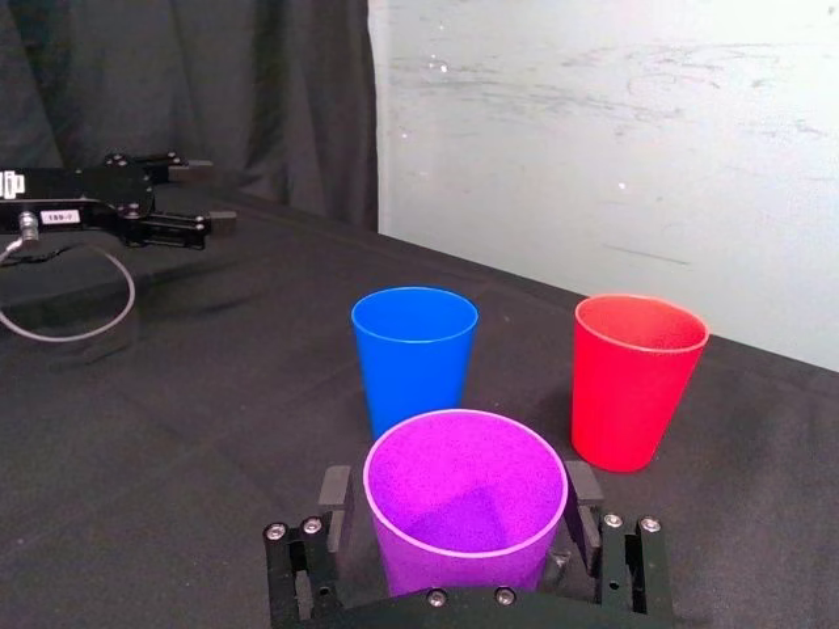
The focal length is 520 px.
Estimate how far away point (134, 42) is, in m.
0.71
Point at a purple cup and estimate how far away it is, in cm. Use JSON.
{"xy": [466, 503], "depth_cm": 19.0}
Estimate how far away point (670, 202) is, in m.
0.68
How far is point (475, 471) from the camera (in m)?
0.19
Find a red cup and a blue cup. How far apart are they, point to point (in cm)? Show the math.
Red cup: pixel (636, 380), depth ≈ 24.1 cm
Blue cup: pixel (413, 355), depth ≈ 23.7 cm
Offset across the image ≈ 10.5 cm
Depth offset = 24.1 - 23.7 = 0.4 cm
Straight-line distance = sqrt(offset across the image^2 + depth offset^2) = sqrt(10.5^2 + 0.4^2) = 10.5 cm
